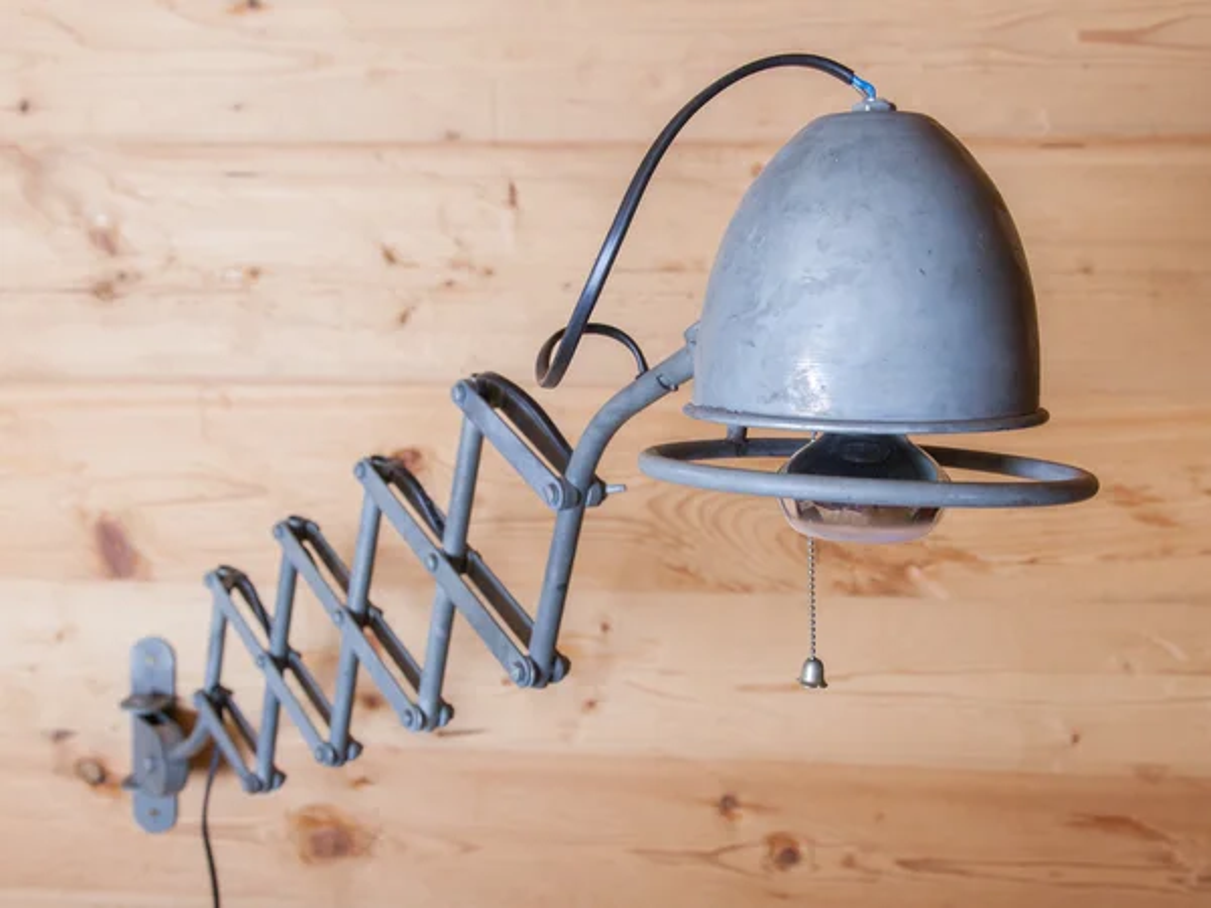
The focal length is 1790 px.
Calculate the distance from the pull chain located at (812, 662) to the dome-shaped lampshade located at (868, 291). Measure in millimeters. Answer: roughly 291 millimeters
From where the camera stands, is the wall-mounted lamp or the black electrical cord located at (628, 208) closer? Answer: the wall-mounted lamp
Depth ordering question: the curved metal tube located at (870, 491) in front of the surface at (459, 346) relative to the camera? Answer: yes
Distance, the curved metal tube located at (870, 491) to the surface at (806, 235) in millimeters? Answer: roughly 147 millimeters
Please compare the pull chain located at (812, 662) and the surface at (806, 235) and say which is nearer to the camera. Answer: the surface at (806, 235)
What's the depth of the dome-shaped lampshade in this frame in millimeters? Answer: roughly 887 millimeters
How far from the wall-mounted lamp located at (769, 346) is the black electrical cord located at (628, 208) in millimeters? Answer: roughly 200 millimeters
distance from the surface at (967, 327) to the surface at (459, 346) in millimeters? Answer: roughly 573 millimeters
